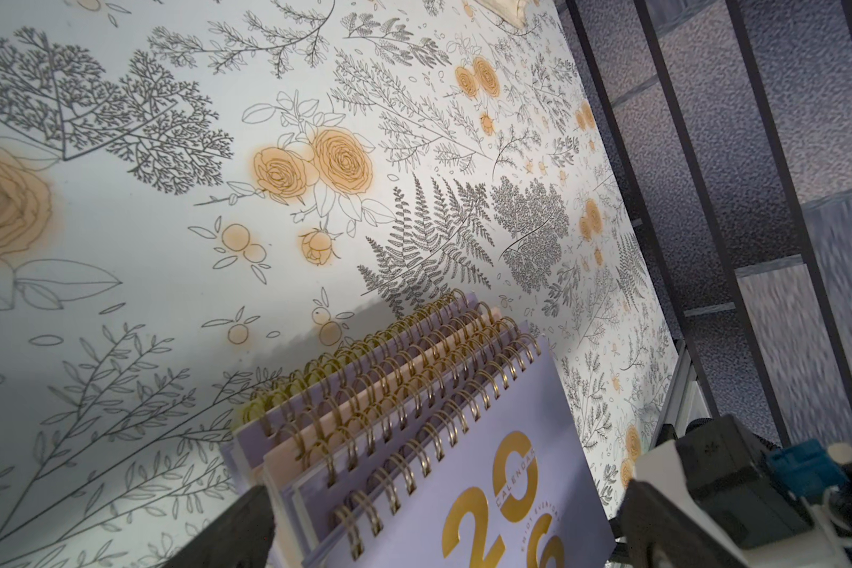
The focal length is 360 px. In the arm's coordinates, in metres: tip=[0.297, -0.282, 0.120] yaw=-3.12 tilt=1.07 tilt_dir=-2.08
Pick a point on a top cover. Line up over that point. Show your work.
Top cover: at (427, 554)
Spot straight below the gripper: (369, 488)
Offset right in the picture ≈ 0.025 m
Offset up in the picture ≈ -0.021 m
Picture right, in the arm's axes = (cos(yaw), sin(yaw)) = (cos(-3.12), sin(-3.12)) = (-1.000, -0.022)
Picture up, in the arm's axes = (-sin(yaw), cos(yaw)) = (0.022, -1.000)
Move = offset right · picture right + offset up · picture up = 0.025 · (-1.000, -0.022) + (-0.021) · (0.022, -1.000) = (-0.025, 0.020) m
Goal = tip + move = (0.297, -0.282) + (-0.025, 0.020) = (0.272, -0.262) m
Length of the move = √((-0.025)² + 0.020²) = 0.032 m
Lined up to begin with (within 0.02 m)? 0.032 ≥ 0.02, so no
